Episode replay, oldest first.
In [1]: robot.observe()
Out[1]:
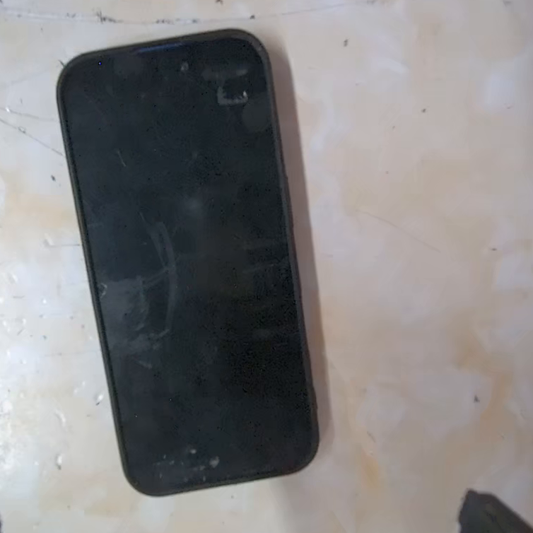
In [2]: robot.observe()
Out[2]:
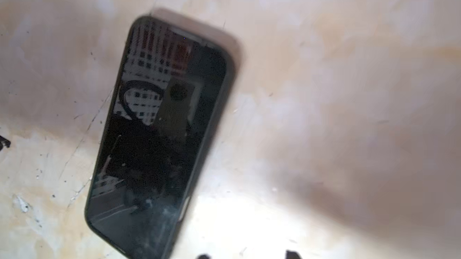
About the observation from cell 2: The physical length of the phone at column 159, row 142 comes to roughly 16 cm.
